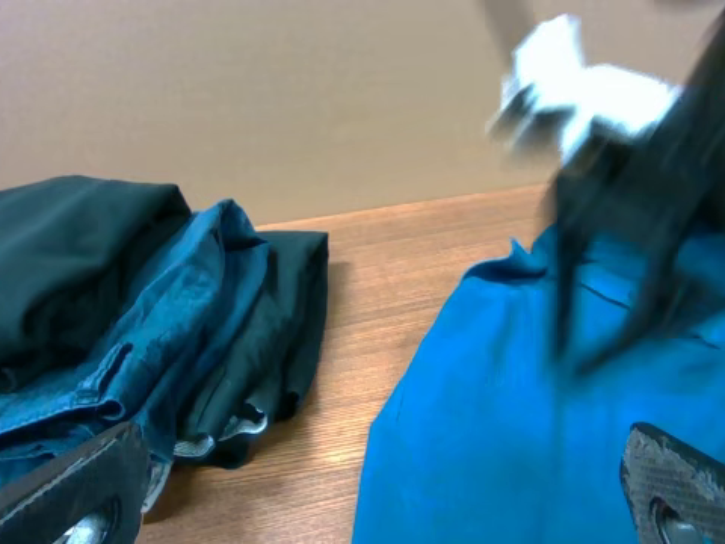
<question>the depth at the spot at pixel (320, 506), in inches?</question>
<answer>Roughly 10.9 inches</answer>
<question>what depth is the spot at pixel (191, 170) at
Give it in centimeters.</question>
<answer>Roughly 57.6 centimeters</answer>
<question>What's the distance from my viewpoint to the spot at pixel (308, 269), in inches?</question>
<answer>Roughly 16.3 inches</answer>
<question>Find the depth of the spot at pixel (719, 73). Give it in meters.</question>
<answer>Roughly 0.142 meters</answer>
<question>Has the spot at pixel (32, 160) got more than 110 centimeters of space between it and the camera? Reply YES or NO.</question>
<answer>NO</answer>
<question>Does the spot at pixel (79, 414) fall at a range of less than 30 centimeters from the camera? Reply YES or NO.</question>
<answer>YES</answer>
